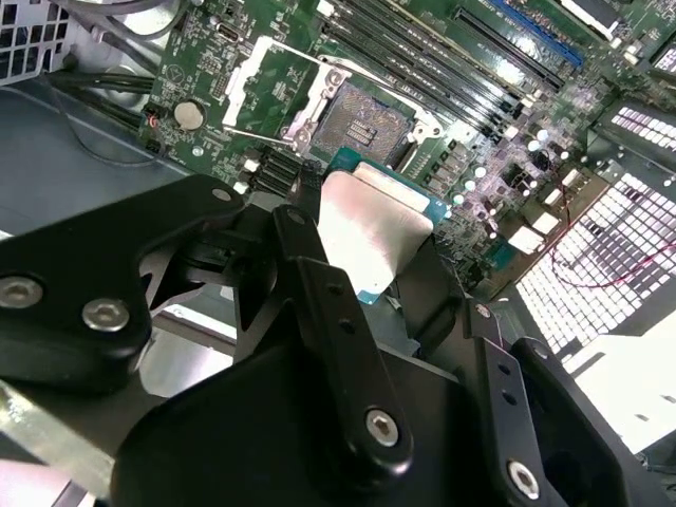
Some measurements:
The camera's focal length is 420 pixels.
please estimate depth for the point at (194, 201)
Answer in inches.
3.9
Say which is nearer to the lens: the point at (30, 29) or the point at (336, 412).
point at (336, 412)
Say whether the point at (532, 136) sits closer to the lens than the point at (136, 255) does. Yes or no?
No.
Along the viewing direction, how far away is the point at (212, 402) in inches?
2.5
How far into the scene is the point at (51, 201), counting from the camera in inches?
9.1
